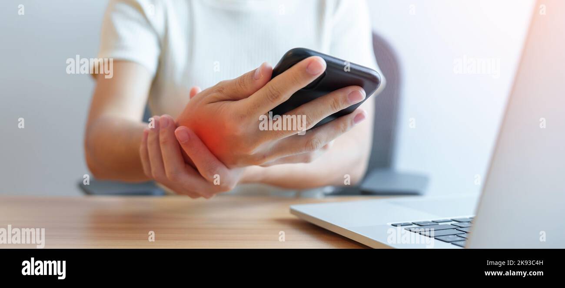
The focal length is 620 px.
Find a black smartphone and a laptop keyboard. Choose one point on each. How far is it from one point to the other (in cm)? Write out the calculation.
Black smartphone: at (325, 81), depth ≈ 66.5 cm
Laptop keyboard: at (442, 229), depth ≈ 70.9 cm
Difference in the image plane ≈ 21.4 cm
Depth difference = 70.9 − 66.5 = 4.4 cm
Total distance = √(difference in the image plane² + depth difference²) = √(21.4² + 4.4²) = 21.8 cm
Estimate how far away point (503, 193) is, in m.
0.54
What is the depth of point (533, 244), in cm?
56.3
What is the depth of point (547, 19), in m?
0.52
